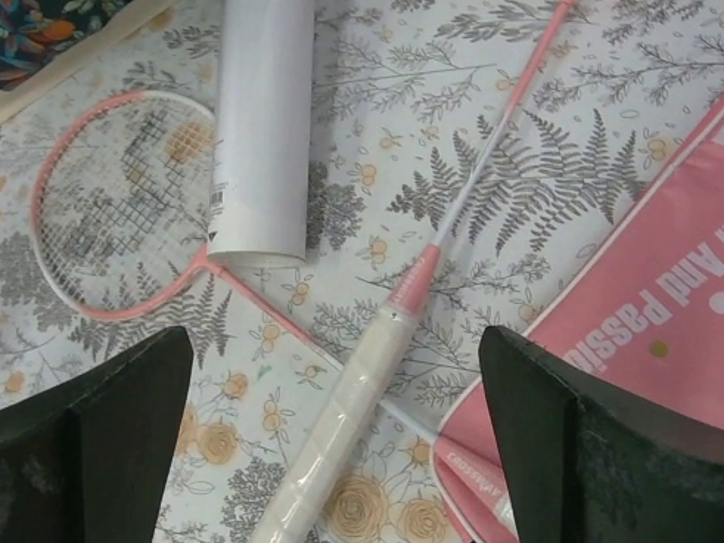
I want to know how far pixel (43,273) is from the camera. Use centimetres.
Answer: about 48.7 centimeters
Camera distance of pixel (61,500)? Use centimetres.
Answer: about 8.1 centimeters
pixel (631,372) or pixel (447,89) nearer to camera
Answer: pixel (631,372)
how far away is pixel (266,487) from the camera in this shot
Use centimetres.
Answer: about 36.4 centimeters
